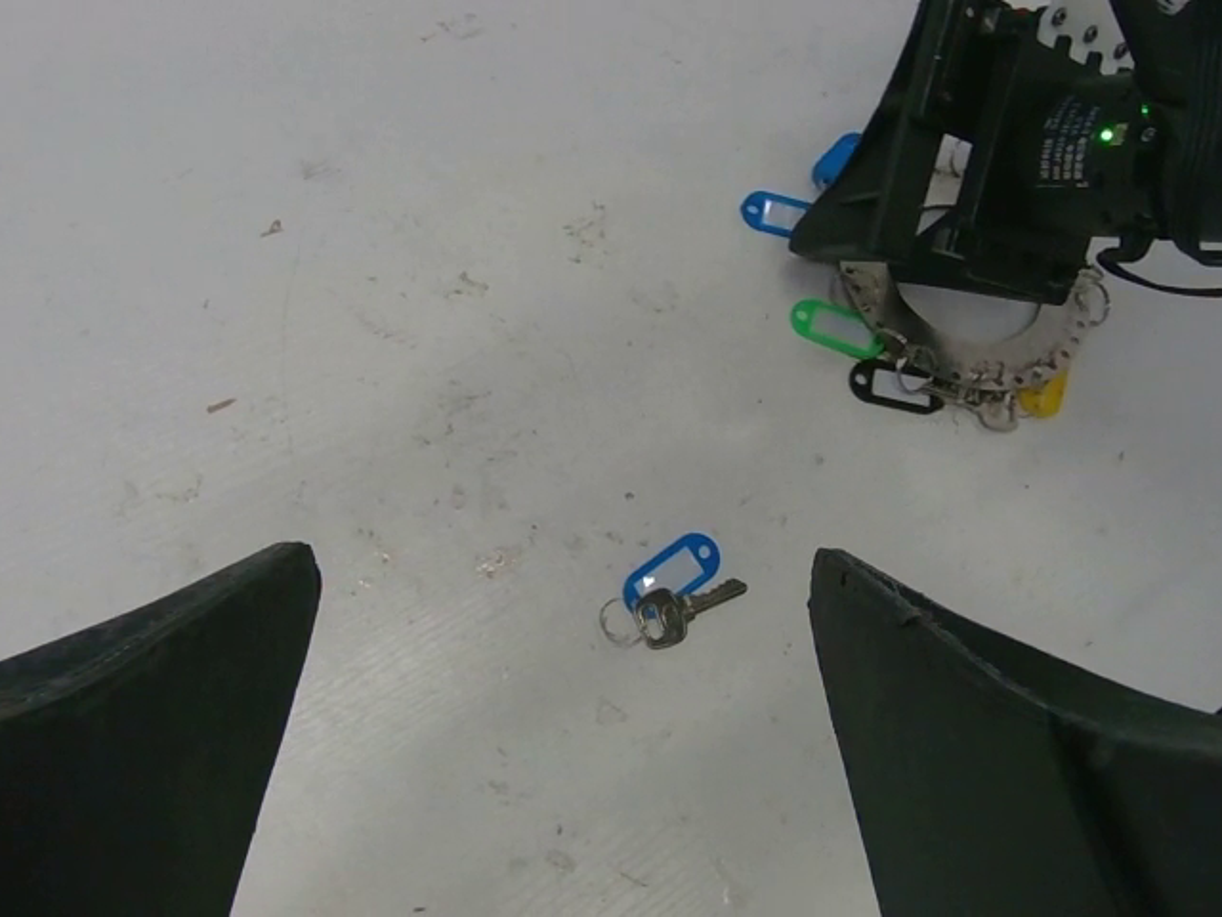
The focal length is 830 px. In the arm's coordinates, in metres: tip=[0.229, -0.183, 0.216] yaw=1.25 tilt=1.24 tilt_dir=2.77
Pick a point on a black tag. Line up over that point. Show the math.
Black tag: at (877, 390)
Where the gripper would land: (506, 679)
Offset right in the image ≈ 0.176 m
Offset up in the image ≈ 0.141 m
Image right, in the arm's axes = (cos(yaw), sin(yaw)) = (cos(1.25), sin(1.25)) = (0.315, 0.949)
Image up, in the arm's axes = (-sin(yaw), cos(yaw)) = (-0.949, 0.315)
Move = offset right × image right + offset up × image up = 0.176 × (0.315, 0.949) + 0.141 × (-0.949, 0.315) = (-0.078, 0.211) m
Target = tip + move = (0.229, -0.183) + (-0.078, 0.211) = (0.151, 0.028) m
Distance to move = √((-0.078)² + 0.211²) = 0.225 m
Lined up before moving (within 0.02 m)? 0.225 ≥ 0.02, so no
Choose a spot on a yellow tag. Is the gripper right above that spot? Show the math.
Yellow tag: at (1041, 400)
Where the gripper would land: (506, 679)
Offset right in the image ≈ 0.262 m
Offset up in the image ≈ 0.141 m
Image right, in the arm's axes = (cos(yaw), sin(yaw)) = (cos(1.25), sin(1.25)) = (0.315, 0.949)
Image up, in the arm's axes = (-sin(yaw), cos(yaw)) = (-0.949, 0.315)
Move = offset right × image right + offset up × image up = 0.262 × (0.315, 0.949) + 0.141 × (-0.949, 0.315) = (-0.051, 0.293) m
Target = tip + move = (0.229, -0.183) + (-0.051, 0.293) = (0.178, 0.110) m
Distance to move = √((-0.051)² + 0.293²) = 0.297 m
Lined up (within 0.02 m)? 0.297 ≥ 0.02, so no
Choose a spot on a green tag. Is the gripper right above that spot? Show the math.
Green tag: at (827, 323)
Where the gripper would land: (506, 679)
Offset right in the image ≈ 0.153 m
Offset up in the image ≈ 0.176 m
Image right, in the arm's axes = (cos(yaw), sin(yaw)) = (cos(1.25), sin(1.25)) = (0.315, 0.949)
Image up, in the arm's axes = (-sin(yaw), cos(yaw)) = (-0.949, 0.315)
Move = offset right × image right + offset up × image up = 0.153 × (0.315, 0.949) + 0.176 × (-0.949, 0.315) = (-0.119, 0.201) m
Target = tip + move = (0.229, -0.183) + (-0.119, 0.201) = (0.110, 0.018) m
Distance to move = √((-0.119)² + 0.201²) = 0.234 m
Lined up (within 0.02 m)? 0.234 ≥ 0.02, so no
